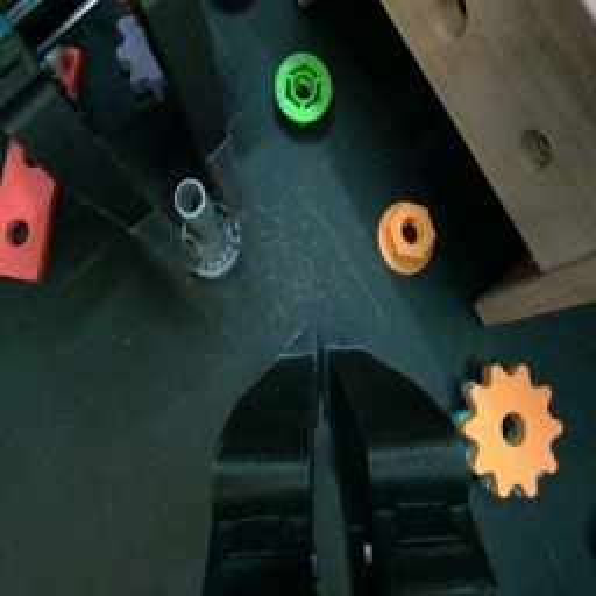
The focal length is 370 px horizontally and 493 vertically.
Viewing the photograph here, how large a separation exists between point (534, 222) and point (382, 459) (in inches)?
4.69

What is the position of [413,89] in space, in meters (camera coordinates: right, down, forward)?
(0.071, -0.097, 0.227)

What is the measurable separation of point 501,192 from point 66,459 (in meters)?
0.233

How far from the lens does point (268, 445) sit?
0.244ft

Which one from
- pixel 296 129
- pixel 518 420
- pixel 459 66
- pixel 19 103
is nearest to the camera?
pixel 19 103

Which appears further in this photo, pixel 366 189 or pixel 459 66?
pixel 366 189

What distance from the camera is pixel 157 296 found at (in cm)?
20.3

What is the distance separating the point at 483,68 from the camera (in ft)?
0.451

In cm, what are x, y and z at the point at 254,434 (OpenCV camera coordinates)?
(-1.0, 2.2, 7.8)

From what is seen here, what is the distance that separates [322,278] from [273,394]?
0.121m

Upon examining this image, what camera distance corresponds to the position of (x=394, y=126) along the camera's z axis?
8.77 inches

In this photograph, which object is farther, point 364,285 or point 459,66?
point 364,285

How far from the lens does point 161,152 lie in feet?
0.710

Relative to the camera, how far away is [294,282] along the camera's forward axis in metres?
0.207

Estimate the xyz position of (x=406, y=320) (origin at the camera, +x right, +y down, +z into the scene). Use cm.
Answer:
(6.0, 1.0, 20.7)

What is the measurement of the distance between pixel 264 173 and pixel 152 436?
126 millimetres

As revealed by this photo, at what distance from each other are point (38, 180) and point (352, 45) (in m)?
0.195

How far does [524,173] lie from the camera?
0.464 ft

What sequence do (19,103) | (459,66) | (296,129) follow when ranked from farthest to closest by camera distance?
(296,129)
(459,66)
(19,103)

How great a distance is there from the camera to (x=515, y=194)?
0.493 feet

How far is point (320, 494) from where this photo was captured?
192mm

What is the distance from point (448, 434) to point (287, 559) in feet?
0.120

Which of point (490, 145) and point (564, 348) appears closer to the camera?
point (490, 145)
